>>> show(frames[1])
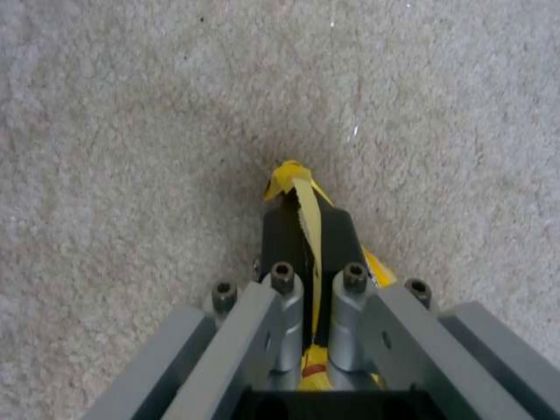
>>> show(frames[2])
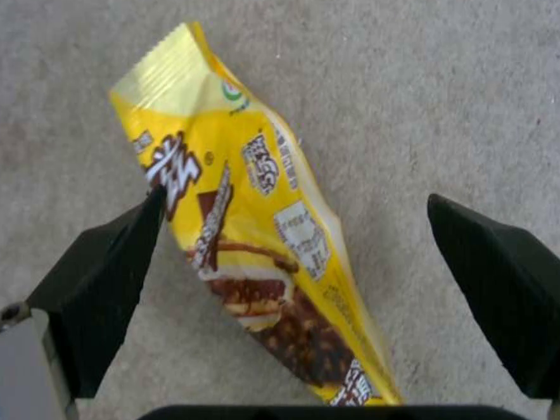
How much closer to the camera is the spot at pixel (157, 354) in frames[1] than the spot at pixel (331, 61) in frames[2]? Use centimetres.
10.0

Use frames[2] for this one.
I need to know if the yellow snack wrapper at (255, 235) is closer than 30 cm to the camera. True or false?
True

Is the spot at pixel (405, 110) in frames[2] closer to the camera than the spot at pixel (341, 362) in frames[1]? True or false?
False

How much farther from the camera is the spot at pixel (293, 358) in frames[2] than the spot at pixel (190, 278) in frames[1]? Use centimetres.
3.3

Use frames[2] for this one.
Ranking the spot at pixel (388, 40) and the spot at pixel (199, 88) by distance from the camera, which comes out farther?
spot at pixel (388, 40)

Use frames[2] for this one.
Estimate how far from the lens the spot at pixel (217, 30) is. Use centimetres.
15.3

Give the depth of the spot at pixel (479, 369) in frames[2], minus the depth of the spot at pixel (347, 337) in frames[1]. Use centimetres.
10.9

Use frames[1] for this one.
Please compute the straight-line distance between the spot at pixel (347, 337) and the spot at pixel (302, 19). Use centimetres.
9.7

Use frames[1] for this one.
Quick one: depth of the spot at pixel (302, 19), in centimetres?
12.0

